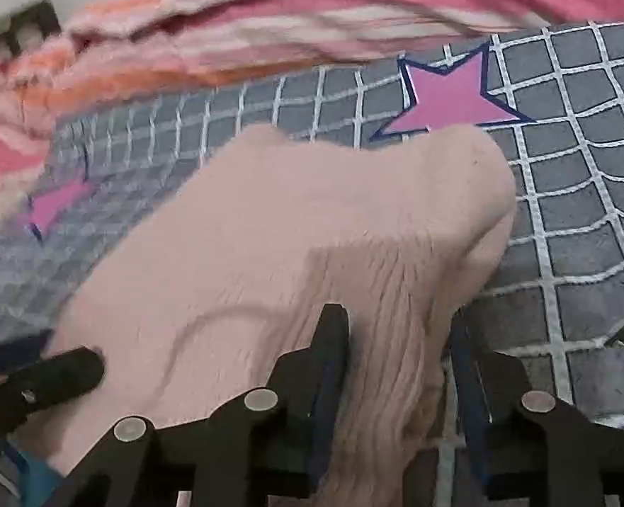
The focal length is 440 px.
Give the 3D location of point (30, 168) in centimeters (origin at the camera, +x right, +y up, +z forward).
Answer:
(-50.6, 13.0, 64.5)

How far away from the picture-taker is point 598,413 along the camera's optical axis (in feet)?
0.389

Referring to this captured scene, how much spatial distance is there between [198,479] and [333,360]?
0.139 feet

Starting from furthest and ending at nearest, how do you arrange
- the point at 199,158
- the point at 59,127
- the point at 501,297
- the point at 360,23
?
the point at 59,127 → the point at 199,158 → the point at 360,23 → the point at 501,297

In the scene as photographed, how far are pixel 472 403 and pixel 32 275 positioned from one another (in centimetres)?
39.7

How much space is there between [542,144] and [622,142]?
0.187 feet

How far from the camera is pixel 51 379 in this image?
15.0 cm

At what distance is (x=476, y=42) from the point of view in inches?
12.26

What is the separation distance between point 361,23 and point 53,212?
1.322 ft

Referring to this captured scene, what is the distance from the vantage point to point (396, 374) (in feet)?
0.335

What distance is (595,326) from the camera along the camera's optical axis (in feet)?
0.480

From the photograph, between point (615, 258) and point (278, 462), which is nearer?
point (278, 462)

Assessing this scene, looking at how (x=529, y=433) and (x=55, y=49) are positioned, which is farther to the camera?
(x=55, y=49)

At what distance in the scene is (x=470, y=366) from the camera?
9.0 cm

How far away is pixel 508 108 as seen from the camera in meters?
0.291

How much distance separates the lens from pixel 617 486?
0.187 feet

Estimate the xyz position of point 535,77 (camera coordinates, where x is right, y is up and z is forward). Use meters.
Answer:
(0.167, 0.134, 0.282)

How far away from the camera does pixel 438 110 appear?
32.2 centimetres

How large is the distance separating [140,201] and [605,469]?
420 millimetres

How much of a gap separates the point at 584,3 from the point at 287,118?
28.5cm

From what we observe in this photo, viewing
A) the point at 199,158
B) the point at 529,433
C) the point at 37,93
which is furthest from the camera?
the point at 37,93

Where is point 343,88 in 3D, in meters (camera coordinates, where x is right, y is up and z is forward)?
(0.026, 0.150, 0.377)

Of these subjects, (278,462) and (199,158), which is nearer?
(278,462)
